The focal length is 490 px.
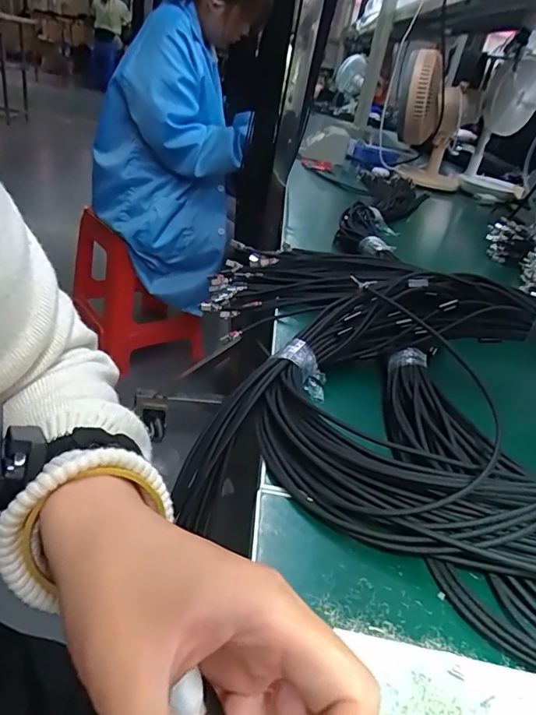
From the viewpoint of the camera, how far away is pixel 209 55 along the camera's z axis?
1.381 m

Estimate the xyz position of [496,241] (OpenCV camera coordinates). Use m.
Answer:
(0.420, -0.214, 0.909)

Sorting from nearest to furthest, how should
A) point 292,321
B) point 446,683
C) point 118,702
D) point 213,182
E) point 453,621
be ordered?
point 118,702 → point 446,683 → point 453,621 → point 292,321 → point 213,182

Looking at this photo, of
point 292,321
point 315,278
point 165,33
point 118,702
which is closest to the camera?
point 118,702

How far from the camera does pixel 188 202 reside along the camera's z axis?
1461 millimetres

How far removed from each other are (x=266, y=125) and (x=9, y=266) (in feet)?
4.768

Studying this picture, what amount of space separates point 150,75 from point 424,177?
0.818 meters

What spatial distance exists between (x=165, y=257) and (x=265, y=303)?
102.3cm

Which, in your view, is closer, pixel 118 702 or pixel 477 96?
pixel 118 702

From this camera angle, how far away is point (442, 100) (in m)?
1.332

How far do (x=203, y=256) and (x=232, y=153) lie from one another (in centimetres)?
31.3

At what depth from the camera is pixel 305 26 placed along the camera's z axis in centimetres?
121.5

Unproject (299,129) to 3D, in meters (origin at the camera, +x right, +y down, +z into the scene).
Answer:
(0.088, -0.637, 1.381)

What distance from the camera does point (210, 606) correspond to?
14.2 centimetres

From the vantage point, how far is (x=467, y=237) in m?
1.389

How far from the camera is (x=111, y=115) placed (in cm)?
139.5

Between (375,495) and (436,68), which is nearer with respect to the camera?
(375,495)

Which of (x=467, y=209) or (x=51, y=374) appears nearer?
(x=51, y=374)

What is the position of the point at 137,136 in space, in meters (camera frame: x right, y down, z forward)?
(-0.368, -0.623, 1.395)

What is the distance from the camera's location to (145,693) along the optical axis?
0.428 ft

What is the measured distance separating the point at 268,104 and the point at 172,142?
1.049 feet

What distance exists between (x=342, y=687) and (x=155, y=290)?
1590mm

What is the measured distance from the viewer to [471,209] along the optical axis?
135.8cm
